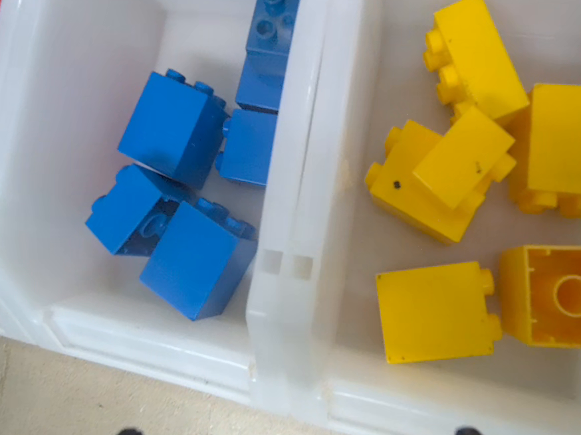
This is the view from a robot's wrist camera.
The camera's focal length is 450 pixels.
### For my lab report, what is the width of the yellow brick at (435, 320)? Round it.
4 centimeters.

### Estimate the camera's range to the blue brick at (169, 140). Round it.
20 centimeters.

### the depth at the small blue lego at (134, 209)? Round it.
18 centimeters.

